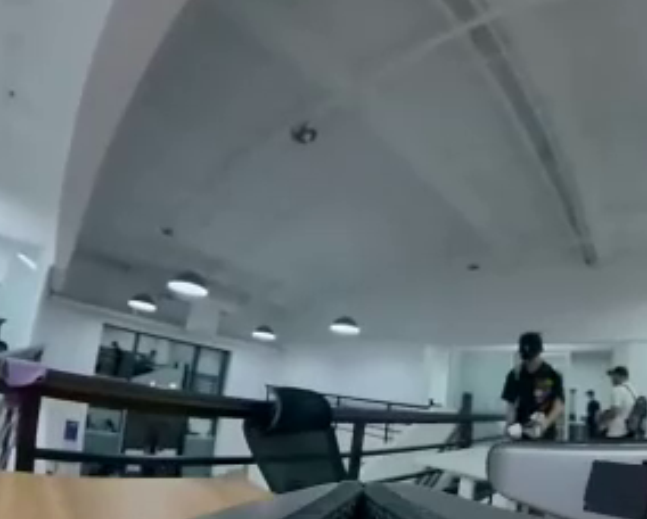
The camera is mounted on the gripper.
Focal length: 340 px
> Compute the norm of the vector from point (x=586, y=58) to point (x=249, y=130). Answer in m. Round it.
3.0 meters.
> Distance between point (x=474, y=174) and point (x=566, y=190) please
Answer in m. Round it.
1.1 meters.
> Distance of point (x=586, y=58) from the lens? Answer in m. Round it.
1.9 meters.
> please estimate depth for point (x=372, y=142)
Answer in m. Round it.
3.4 meters.
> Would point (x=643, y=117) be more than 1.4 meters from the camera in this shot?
Yes.
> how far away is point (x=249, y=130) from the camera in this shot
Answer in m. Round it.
3.5 meters.
